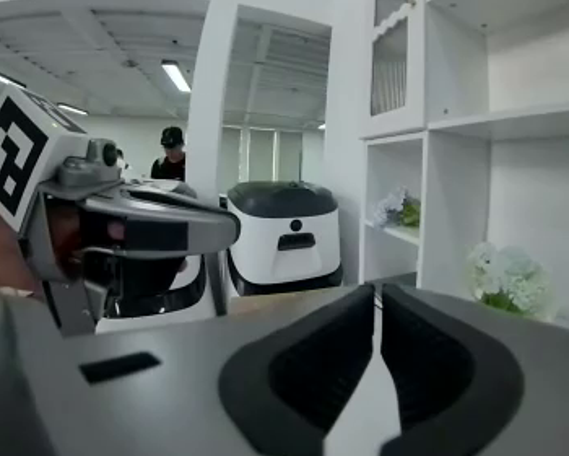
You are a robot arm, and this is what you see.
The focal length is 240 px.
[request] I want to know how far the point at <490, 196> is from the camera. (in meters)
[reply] 0.495 meters
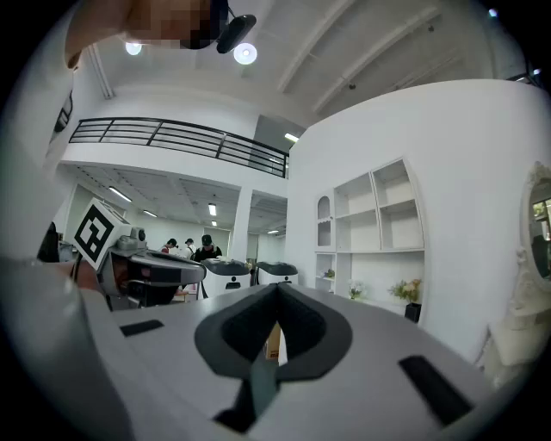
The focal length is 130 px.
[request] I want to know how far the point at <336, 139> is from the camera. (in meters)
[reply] 1.617 meters
